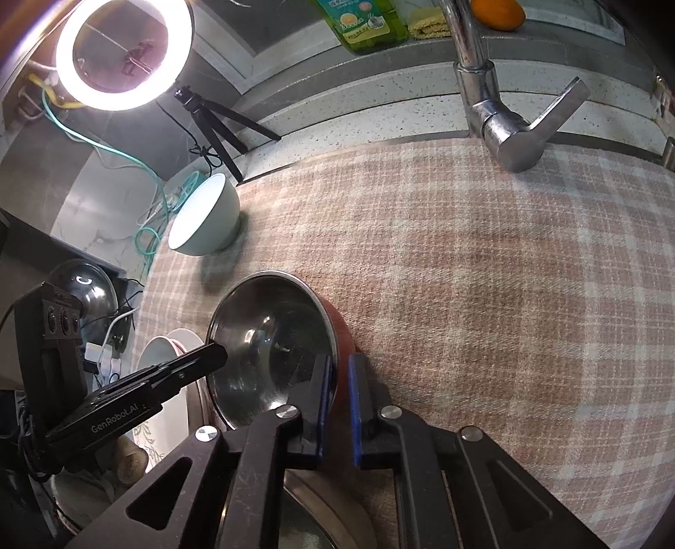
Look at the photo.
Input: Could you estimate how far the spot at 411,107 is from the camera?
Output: 11.1 inches from the camera.
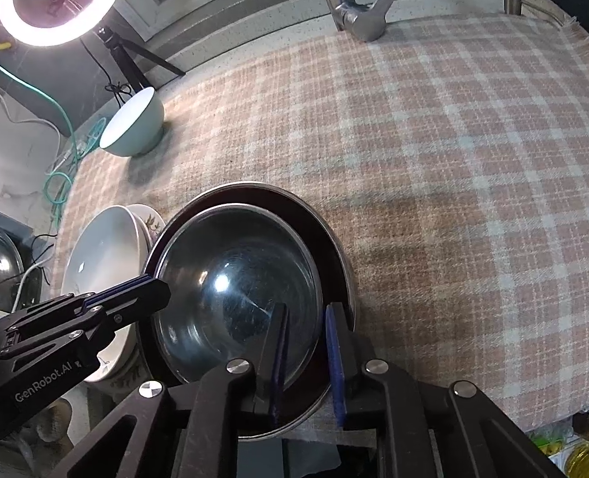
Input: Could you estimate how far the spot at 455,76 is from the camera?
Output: 8.5 inches from the camera.
